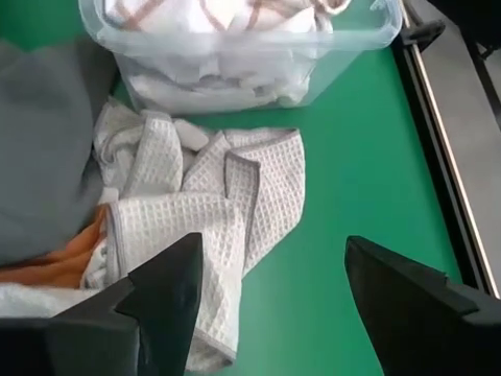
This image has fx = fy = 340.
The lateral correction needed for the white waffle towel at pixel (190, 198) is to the left.
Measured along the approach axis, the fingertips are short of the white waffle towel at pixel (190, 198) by 0.197m.
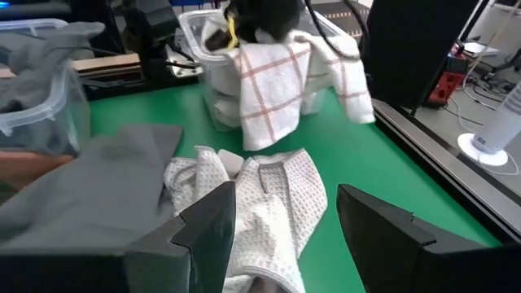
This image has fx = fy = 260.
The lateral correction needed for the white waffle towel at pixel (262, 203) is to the left.
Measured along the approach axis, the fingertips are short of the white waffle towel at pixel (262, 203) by 0.170m.
